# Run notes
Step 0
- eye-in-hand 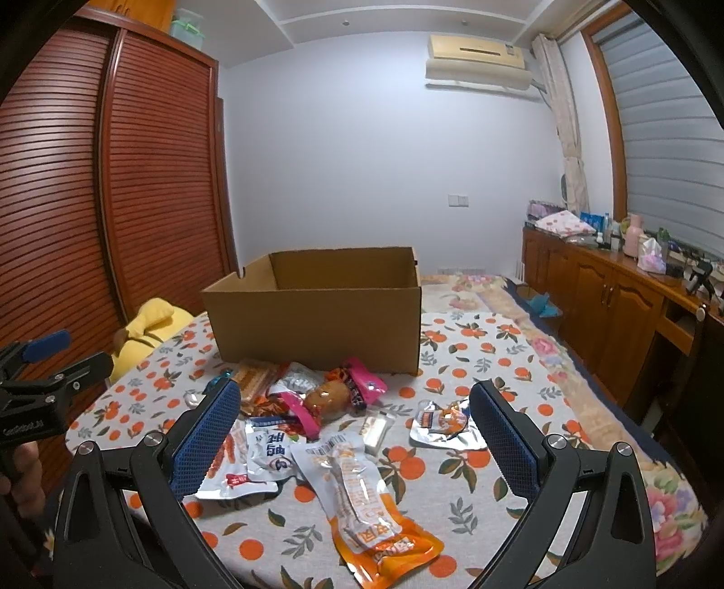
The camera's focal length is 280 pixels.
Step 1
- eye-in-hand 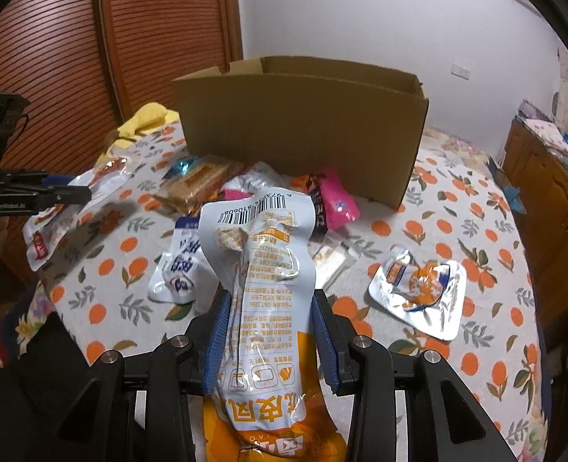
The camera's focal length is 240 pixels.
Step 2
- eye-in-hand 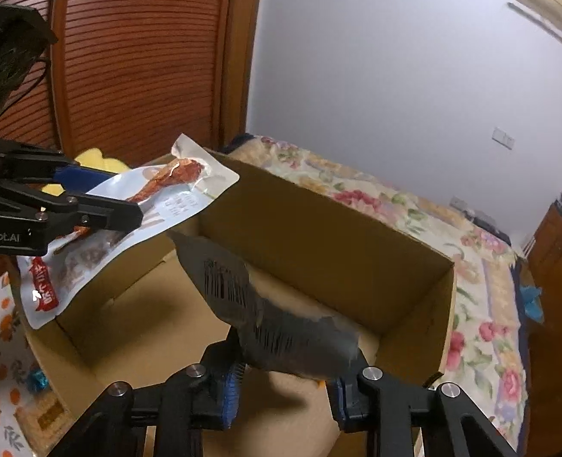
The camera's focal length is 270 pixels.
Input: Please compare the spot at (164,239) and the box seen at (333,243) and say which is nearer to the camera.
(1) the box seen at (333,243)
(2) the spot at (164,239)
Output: 1
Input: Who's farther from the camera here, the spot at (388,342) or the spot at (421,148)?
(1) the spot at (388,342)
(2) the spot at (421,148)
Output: 2
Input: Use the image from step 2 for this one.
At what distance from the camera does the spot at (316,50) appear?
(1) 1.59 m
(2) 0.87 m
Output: 1
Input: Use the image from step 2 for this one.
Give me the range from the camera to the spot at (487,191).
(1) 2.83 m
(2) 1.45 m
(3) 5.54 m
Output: 2
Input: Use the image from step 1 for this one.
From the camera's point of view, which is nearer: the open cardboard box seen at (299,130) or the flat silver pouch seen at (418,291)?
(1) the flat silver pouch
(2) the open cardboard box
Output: 1
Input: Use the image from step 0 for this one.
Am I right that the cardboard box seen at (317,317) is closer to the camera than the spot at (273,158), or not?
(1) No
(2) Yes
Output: 2
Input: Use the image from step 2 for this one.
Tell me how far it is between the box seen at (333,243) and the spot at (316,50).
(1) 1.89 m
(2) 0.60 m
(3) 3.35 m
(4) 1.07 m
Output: 1
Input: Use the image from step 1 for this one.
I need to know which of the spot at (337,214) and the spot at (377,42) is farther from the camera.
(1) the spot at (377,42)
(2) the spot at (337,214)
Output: 1
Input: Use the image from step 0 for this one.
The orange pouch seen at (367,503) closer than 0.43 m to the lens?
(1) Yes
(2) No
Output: 1
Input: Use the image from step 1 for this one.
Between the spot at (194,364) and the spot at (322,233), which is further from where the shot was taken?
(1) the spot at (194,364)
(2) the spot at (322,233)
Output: 2
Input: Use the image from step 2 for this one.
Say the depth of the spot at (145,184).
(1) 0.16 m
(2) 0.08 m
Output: 1
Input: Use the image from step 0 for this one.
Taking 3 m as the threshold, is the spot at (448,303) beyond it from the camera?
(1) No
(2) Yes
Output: 1
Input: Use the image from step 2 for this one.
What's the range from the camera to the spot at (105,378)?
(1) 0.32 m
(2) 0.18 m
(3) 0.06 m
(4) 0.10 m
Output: 2
